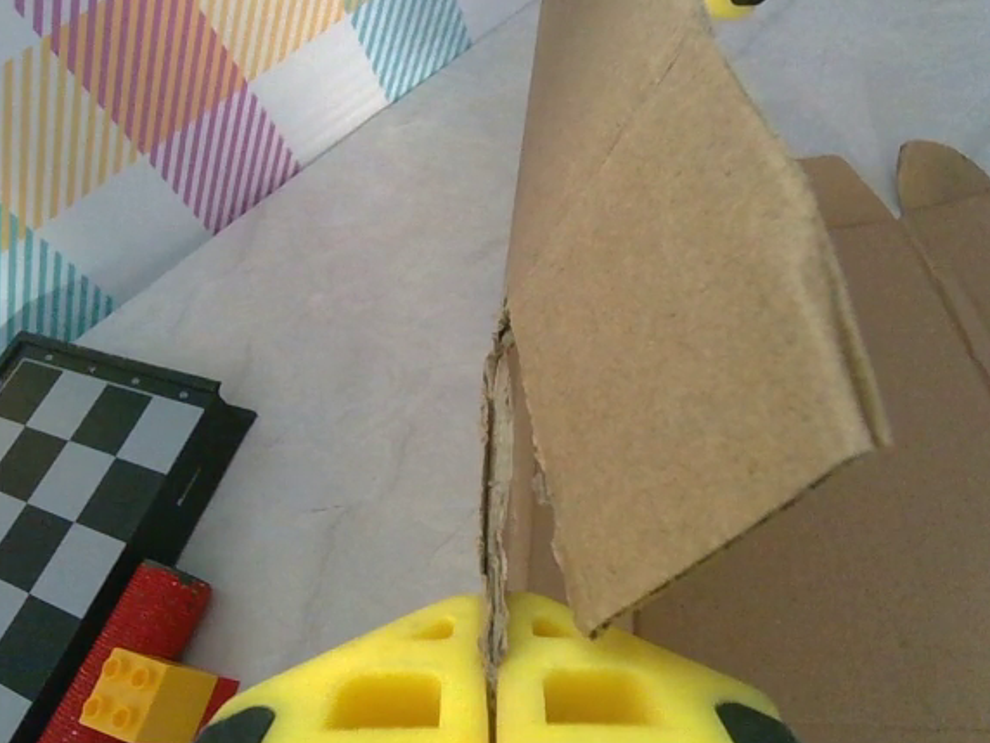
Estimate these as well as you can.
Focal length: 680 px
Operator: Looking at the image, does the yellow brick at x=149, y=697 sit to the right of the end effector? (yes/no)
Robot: No
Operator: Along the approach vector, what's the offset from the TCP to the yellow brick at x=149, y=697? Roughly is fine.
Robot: That'd be 5 in.
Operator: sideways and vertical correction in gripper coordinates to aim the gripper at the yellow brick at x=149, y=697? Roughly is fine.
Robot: It's 6 in to the left and 7 in down in the gripper's frame.
